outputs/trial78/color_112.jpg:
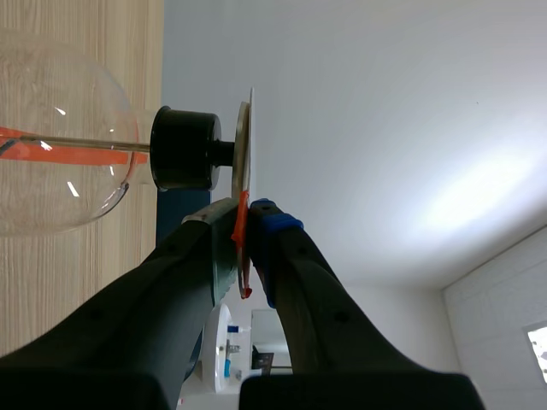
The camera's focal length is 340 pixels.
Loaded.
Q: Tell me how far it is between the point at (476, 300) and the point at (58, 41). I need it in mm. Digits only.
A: 2855
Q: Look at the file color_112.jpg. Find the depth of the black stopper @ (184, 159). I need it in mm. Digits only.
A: 142
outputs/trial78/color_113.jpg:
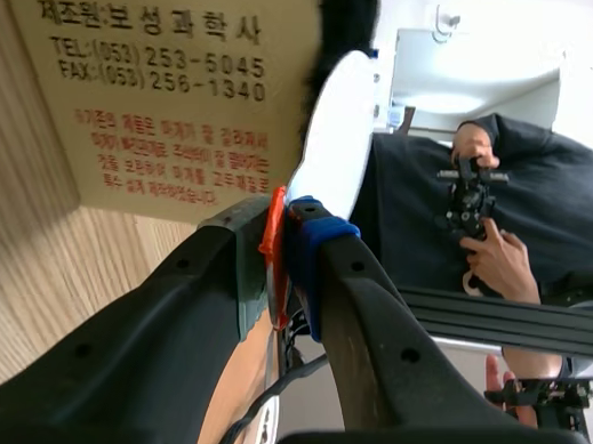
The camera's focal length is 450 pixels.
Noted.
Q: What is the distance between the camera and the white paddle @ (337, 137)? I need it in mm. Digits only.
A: 143
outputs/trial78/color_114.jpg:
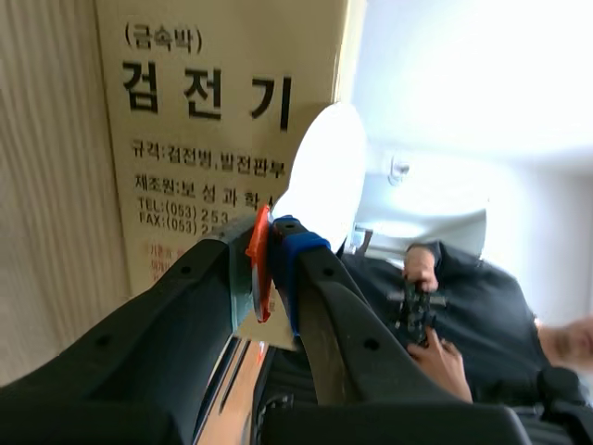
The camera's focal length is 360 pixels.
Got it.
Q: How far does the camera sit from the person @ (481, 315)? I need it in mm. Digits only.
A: 955
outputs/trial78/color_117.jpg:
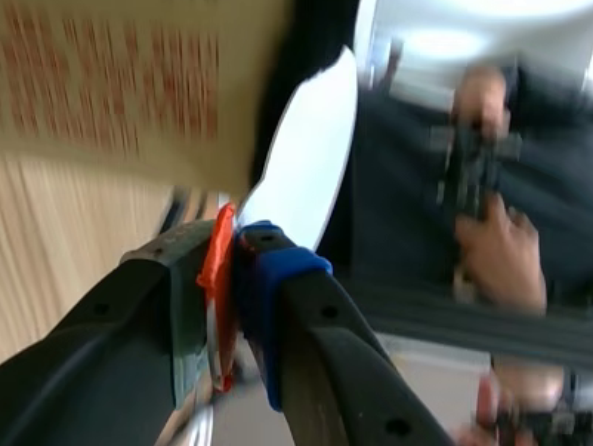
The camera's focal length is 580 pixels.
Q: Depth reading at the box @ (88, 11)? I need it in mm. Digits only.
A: 132
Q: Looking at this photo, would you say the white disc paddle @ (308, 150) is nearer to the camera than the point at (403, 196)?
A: Yes
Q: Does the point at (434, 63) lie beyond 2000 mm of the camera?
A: Yes
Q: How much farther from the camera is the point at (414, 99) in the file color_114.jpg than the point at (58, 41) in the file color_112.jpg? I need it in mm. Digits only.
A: 1837
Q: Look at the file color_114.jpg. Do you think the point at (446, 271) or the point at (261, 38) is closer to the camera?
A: point at (261, 38)
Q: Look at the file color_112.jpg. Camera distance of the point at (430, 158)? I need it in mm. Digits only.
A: 1430
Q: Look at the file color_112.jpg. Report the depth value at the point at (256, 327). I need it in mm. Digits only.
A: 2821
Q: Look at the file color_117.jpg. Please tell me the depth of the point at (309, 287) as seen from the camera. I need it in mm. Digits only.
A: 89
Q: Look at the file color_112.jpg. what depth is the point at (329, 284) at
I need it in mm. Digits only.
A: 73
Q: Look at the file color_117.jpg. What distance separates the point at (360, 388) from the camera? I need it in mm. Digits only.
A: 69
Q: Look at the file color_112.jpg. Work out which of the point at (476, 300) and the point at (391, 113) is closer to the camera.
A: point at (391, 113)
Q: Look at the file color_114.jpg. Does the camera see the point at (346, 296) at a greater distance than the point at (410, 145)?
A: No
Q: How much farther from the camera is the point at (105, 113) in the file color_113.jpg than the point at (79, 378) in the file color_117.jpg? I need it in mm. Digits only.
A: 94
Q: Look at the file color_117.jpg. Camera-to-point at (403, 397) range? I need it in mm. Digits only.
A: 69
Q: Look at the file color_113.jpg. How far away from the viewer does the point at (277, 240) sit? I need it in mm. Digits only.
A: 102
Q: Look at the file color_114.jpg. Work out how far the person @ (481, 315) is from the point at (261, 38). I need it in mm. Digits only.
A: 1009
